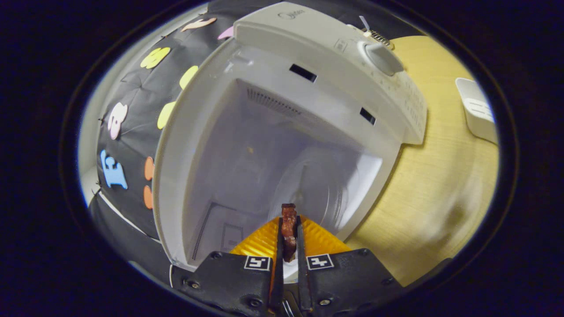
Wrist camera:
From the viewpoint of this photo, the food at (289, 224) is 4.5 inches away.
The distance between the camera and pixel (402, 156) comes out to 6.3 inches.
The depth of pixel (255, 161) is 14.0 inches.
Pixel (208, 93) is at a depth of 2.9 inches.
